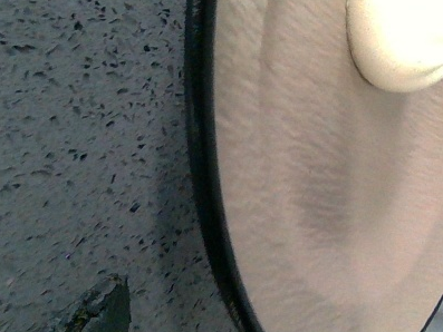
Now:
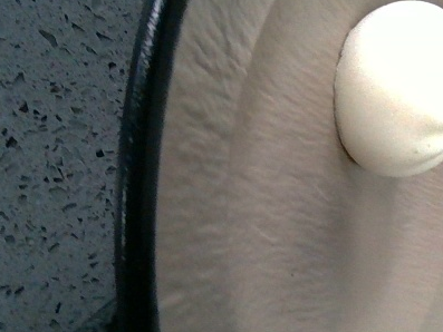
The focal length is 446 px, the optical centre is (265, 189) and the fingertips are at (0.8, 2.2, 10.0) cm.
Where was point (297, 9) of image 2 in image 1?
out of view
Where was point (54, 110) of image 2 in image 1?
[110, 3]
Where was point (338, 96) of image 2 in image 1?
[350, 13]
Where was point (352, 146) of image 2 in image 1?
[362, 62]
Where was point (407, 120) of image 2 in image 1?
[411, 32]
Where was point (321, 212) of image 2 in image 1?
[335, 119]
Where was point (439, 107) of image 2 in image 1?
[439, 21]
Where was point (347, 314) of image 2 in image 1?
[358, 221]
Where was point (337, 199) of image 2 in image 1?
[348, 112]
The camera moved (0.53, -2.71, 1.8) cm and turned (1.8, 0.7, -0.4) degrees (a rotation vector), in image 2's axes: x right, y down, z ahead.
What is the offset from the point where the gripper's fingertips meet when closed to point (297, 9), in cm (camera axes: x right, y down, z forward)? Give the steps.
In image 1: out of view, so can't triangulate
Depth by eye: about 11.7 cm
Right of the camera = (x - centre x) * depth / focal length = (297 - 265) * 11.7 / 446 = 0.8 cm
Down from the camera = (y - centre y) * depth / focal length = (9 - 189) * 11.7 / 446 = -4.7 cm
Offset = (right, down, depth) - fingertips = (0.8, -4.7, 11.7) - (0.8, 2.2, 10.0) = (0.0, -6.9, 1.7) cm
Would the fingertips close on that exact spot? no
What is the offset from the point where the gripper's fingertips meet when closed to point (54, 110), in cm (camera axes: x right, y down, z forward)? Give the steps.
In image 1: (110, 3)
Lens distortion: small
With the camera's turn undone = (110, 3) rotated by (-1.8, -0.7, 0.4) degrees = (107, 17)
Disparity in y = 17 - 110 = -93 px
Pixels from centre = 17 - 189 = -172 px
Depth = (focal length * move down - pixels from centre * move ahead) / disparity = (446 * (-2.71) - (-172) * 1.8) / (-93) = (-1208.66 - (-309.6)) / (-93) = -899.06 / (-93) = 9.7 cm
Right of the camera = (x - centre x) * depth / focal length = (54 - 265) * 9.7 / 446 = -4.6 cm
Down from the camera = (y - centre y) * depth / focal length = (110 - 189) * 9.7 / 446 = -1.7 cm
Offset = (right, down, depth) - fingertips = (-4.6, -1.7, 9.7) - (0.8, 2.2, 10.0) = (-5.4, -3.9, -0.3) cm
Would the fingertips close on that exact spot? no
